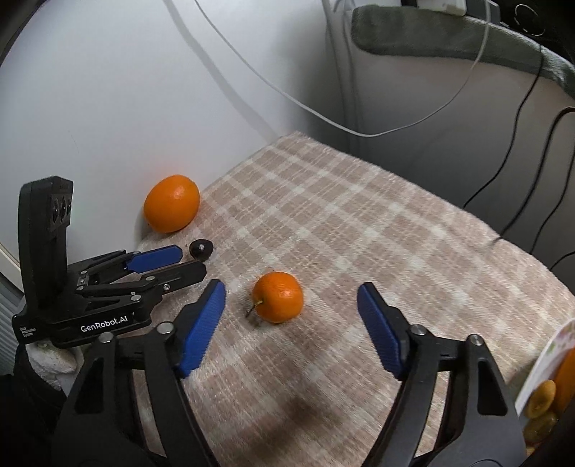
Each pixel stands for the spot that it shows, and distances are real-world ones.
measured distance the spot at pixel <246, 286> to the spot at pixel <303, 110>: 11.7 inches
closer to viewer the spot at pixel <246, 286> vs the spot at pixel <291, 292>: the spot at pixel <291, 292>
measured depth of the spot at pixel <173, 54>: 6.7 inches
